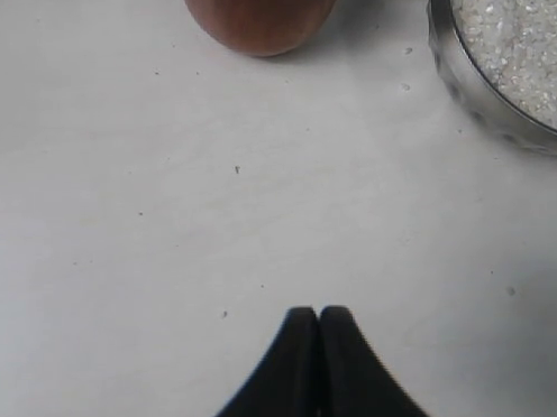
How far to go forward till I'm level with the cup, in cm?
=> 13.8
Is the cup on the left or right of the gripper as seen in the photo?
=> left
